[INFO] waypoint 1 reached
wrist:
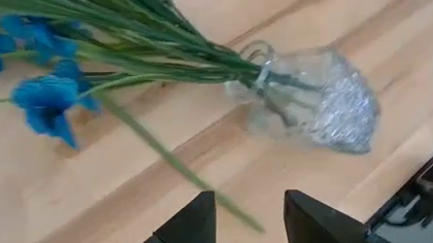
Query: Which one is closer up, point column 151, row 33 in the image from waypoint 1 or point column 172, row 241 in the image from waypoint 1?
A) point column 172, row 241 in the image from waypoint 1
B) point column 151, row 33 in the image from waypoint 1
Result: A) point column 172, row 241 in the image from waypoint 1
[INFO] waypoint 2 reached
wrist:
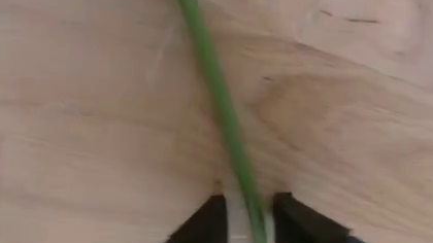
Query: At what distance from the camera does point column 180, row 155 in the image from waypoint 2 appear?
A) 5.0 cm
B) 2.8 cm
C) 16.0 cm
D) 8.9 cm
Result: D) 8.9 cm
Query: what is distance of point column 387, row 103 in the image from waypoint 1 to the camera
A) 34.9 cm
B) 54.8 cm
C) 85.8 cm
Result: A) 34.9 cm
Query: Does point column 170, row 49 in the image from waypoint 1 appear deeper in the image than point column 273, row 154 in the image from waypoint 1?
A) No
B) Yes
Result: A) No
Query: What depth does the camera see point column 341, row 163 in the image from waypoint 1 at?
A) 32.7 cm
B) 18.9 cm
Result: A) 32.7 cm
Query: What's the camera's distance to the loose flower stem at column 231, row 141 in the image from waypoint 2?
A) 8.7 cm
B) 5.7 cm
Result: A) 8.7 cm
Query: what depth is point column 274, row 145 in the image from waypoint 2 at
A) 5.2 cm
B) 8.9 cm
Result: B) 8.9 cm
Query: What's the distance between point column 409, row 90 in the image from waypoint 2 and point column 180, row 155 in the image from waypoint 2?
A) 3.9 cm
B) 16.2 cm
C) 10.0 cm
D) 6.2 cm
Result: D) 6.2 cm
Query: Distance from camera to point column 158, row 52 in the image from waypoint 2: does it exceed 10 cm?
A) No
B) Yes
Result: A) No
